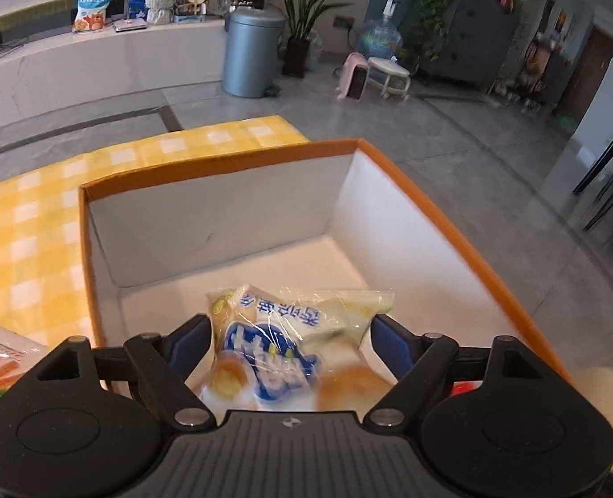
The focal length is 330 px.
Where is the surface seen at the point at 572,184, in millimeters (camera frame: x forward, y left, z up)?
(1911, -2039, 476)

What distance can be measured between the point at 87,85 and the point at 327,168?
138.8cm

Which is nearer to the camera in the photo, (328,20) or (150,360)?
(150,360)

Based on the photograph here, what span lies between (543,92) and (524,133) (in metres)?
2.155

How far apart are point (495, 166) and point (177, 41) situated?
5.610 ft

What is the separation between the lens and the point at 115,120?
1.074 metres

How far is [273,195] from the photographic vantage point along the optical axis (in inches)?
10.11

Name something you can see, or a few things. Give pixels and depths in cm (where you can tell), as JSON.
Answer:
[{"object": "cloth", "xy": [22, 233], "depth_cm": 23.3}, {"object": "blue logo", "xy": [268, 361]}]

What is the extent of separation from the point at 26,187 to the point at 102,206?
0.219 m

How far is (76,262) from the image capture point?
9.22 inches

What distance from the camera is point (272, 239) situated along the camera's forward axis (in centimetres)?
30.3

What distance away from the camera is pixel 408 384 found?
7.2 centimetres

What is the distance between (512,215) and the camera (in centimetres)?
129.2

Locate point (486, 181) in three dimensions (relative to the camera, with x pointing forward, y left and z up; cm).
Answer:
(142.0, -86.9, 31.8)

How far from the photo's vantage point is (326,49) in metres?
1.908

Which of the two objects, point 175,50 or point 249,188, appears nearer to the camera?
point 249,188

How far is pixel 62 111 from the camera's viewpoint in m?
1.052

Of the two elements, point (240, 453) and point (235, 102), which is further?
point (235, 102)
